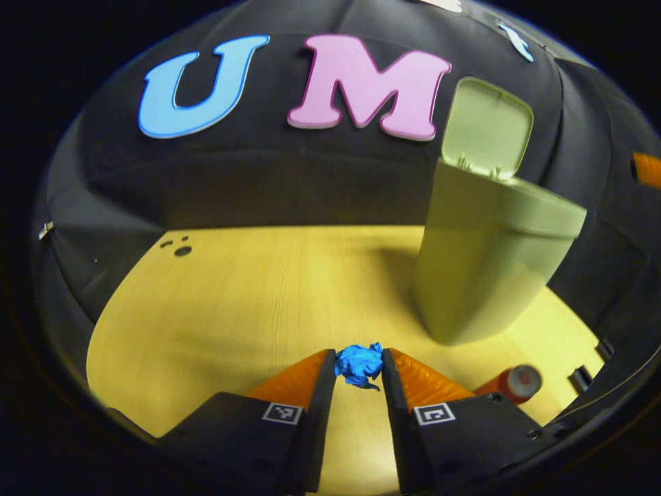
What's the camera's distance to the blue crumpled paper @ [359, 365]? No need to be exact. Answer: about 4 inches
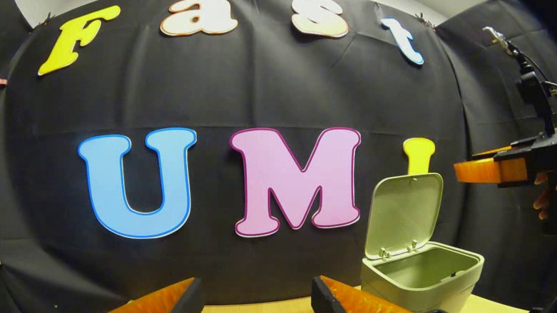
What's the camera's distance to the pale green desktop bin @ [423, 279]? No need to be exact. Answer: about 16 inches
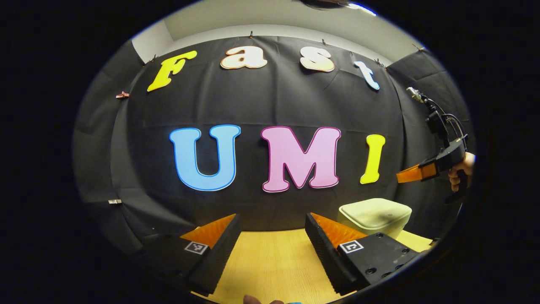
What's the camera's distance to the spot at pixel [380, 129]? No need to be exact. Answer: about 23 inches
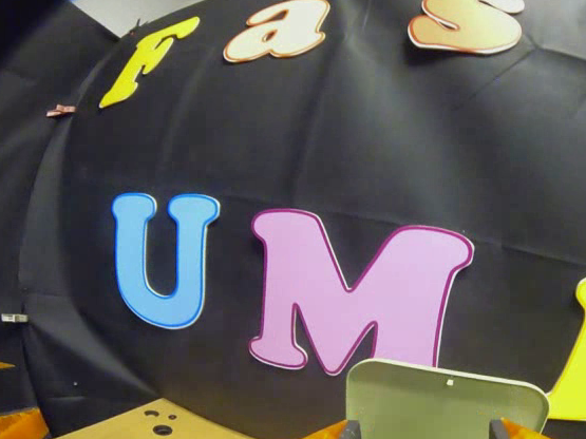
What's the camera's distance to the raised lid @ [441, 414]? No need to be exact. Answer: about 10 inches
